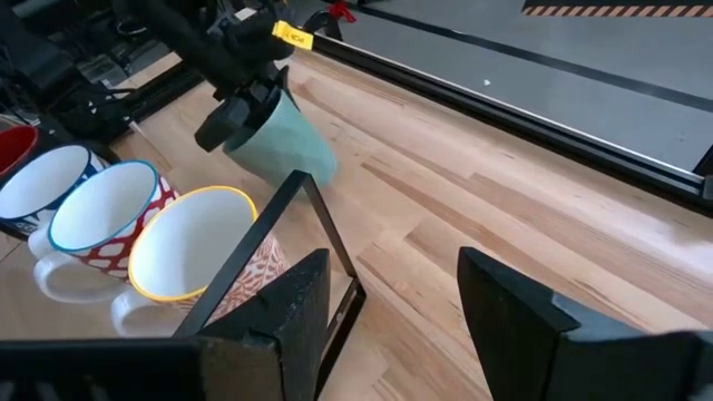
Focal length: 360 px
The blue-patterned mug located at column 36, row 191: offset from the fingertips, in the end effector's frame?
291mm left, 44mm down and 195mm forward

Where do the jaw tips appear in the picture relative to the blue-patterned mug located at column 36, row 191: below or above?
below

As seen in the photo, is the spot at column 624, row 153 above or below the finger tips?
above

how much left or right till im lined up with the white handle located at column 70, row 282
227mm left

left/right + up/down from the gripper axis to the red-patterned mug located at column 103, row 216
206mm left and 50mm down

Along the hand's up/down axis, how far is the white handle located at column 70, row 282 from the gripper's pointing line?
94mm down

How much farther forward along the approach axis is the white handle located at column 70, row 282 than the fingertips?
132mm

